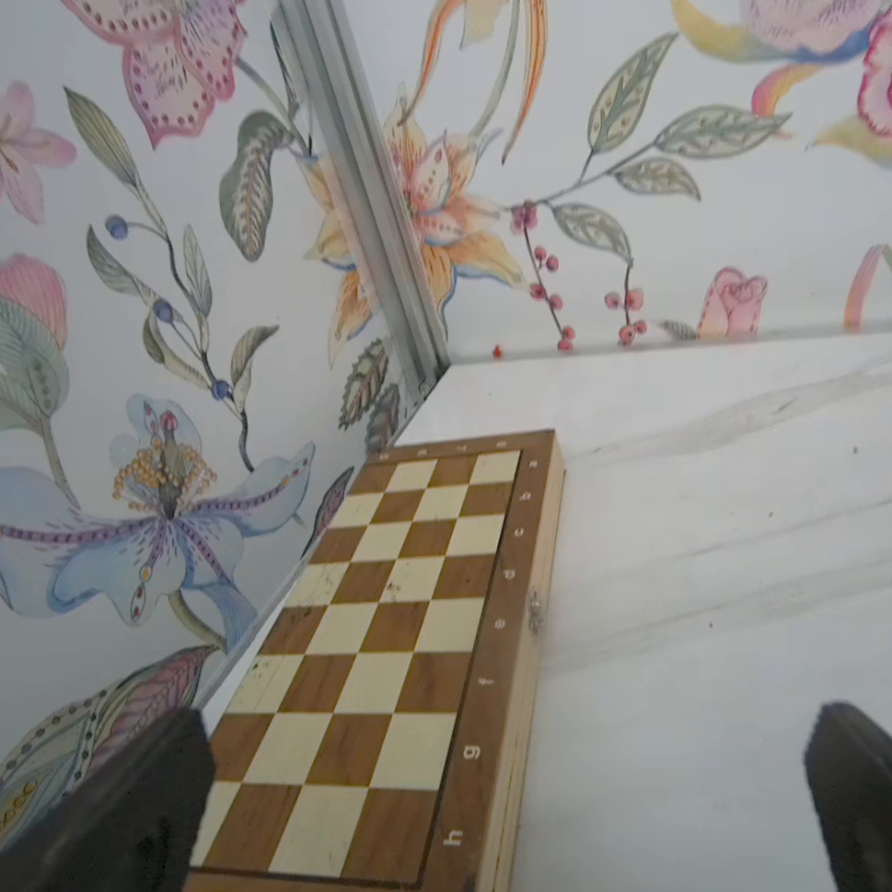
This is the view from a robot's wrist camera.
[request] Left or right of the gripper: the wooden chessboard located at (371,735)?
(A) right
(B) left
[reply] B
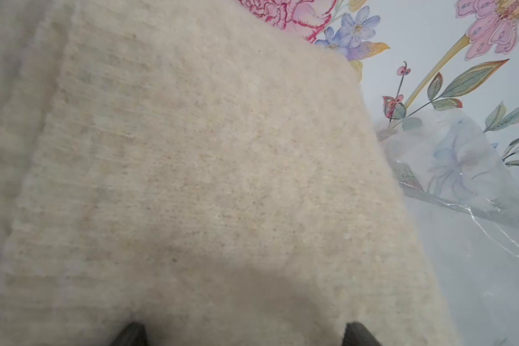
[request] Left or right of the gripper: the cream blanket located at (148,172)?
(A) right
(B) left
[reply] B
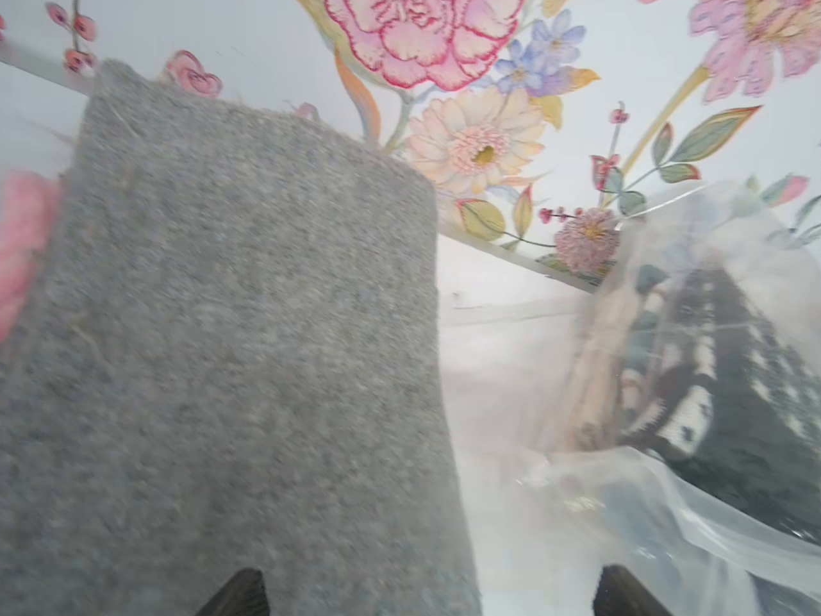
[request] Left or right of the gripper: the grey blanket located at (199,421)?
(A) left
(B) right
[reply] A
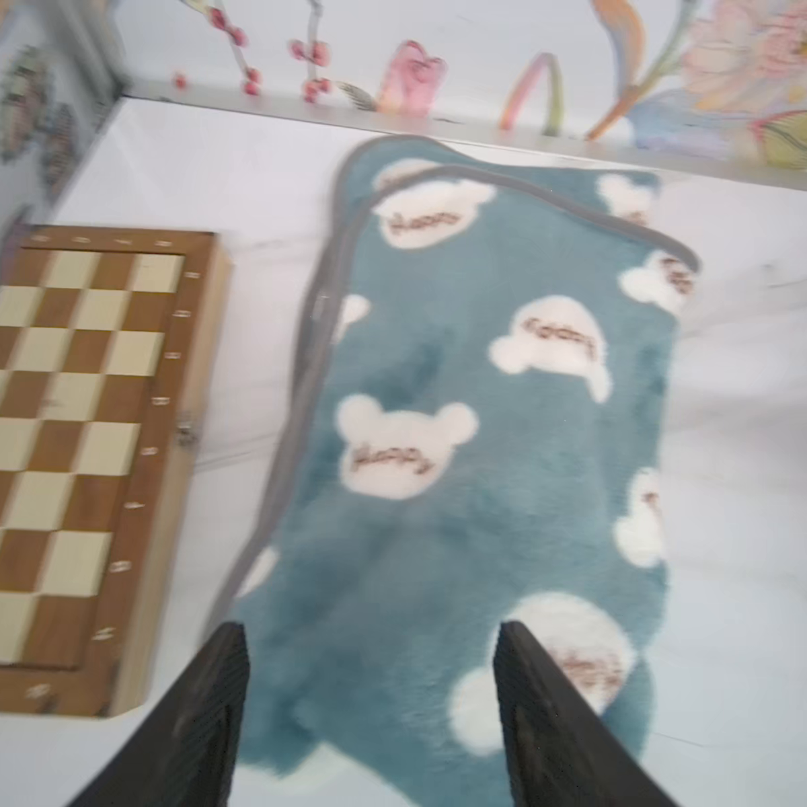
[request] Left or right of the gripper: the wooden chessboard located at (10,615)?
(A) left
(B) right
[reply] A
